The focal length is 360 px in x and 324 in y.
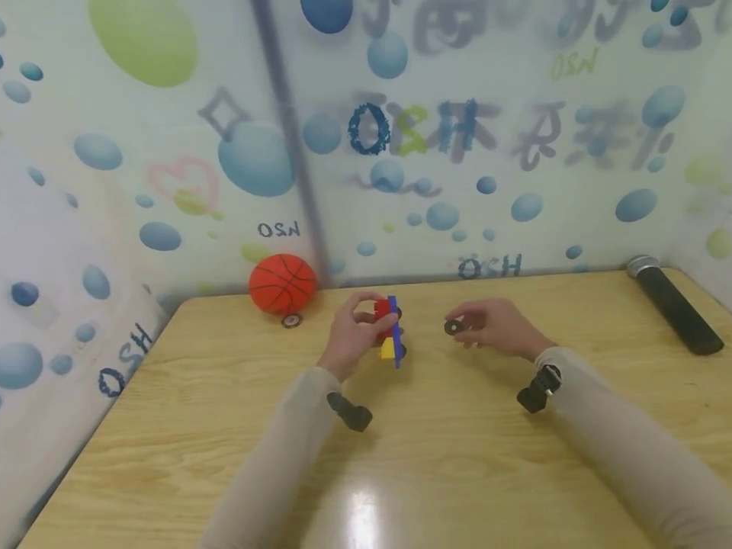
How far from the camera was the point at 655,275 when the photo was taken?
62.2 centimetres

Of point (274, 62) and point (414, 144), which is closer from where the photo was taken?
point (274, 62)

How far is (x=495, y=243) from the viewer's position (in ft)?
2.237

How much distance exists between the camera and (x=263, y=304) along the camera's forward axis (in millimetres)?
639

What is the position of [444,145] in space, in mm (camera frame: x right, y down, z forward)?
(124, -228, 568)

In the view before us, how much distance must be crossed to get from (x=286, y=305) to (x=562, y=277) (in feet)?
1.766

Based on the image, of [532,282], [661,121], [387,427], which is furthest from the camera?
[532,282]

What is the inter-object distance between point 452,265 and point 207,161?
48.1 cm

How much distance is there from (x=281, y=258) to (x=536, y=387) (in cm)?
45.8

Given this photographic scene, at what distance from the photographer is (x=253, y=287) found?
0.640m

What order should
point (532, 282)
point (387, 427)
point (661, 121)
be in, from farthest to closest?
point (532, 282) > point (661, 121) > point (387, 427)

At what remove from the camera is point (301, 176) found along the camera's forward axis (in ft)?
1.954

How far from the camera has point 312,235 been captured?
0.679 meters

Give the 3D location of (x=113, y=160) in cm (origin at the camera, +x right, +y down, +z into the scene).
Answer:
(-39.2, -19.8, 58.0)

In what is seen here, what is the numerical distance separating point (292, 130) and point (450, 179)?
0.266 m

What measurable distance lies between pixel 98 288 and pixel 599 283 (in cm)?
85.8

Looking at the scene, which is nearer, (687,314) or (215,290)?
(687,314)

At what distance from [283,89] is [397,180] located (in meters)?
0.227

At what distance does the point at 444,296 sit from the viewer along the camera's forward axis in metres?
0.704

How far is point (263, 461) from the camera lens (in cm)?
36.8

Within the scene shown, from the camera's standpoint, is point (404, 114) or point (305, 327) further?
point (305, 327)

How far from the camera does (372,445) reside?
0.465 metres

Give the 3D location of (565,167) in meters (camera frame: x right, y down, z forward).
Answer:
(0.333, -0.199, 0.591)
